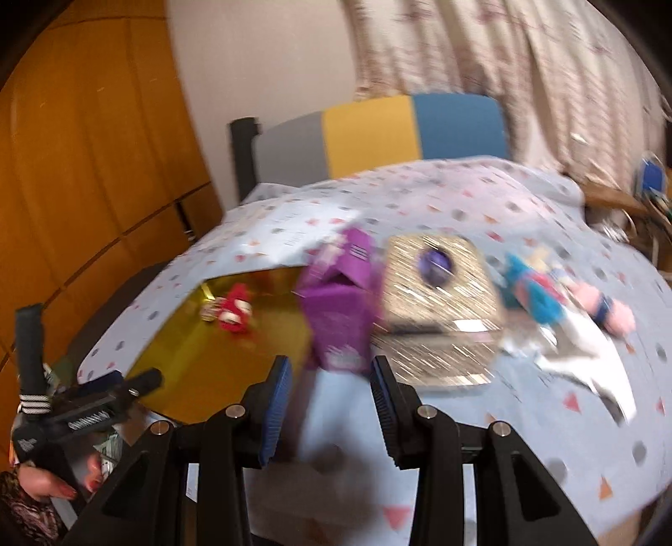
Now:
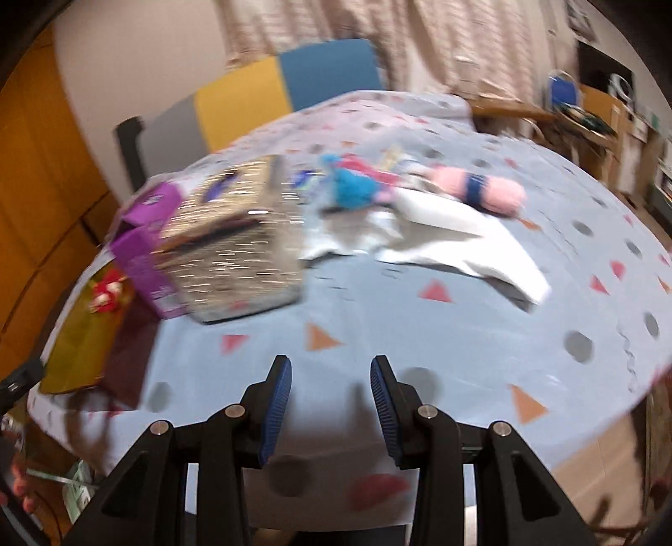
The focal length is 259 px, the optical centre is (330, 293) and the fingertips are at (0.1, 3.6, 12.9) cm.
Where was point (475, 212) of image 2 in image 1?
[602, 334]
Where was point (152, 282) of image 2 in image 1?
[340, 339]
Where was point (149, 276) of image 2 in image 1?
[341, 333]
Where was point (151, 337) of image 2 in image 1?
[309, 387]
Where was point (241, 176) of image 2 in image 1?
[455, 262]
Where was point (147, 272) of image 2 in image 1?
[341, 330]
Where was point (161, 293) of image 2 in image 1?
[342, 351]
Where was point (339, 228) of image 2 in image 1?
[516, 331]
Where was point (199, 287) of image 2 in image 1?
[411, 368]
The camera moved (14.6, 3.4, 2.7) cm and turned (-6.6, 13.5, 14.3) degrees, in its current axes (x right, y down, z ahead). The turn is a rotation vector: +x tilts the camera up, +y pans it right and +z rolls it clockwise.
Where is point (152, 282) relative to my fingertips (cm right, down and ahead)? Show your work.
Same point in image 1: (340, 339)
Lens distortion: too large to triangulate
Estimated depth ≈ 22.9 cm
Right of the camera ≈ -18.9 cm
Down from the camera ≈ -1.2 cm
From the fingertips = (right, down, depth) - fingertips = (-18.9, -1.2, 22.9) - (0.1, 3.6, 12.9) = (-19.0, -4.8, 10.0) cm
Between the fingers? no
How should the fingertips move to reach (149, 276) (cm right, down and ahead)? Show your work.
Same point in image 1: (341, 333)
Lens distortion: too large to triangulate
Estimated depth ≈ 22.3 cm
Right of the camera ≈ -19.0 cm
Down from the camera ≈ -1.9 cm
From the fingertips = (right, down, depth) - fingertips = (-19.0, -1.9, 22.3) - (0.1, 3.6, 12.9) = (-19.1, -5.5, 9.4) cm
Between the fingers? no
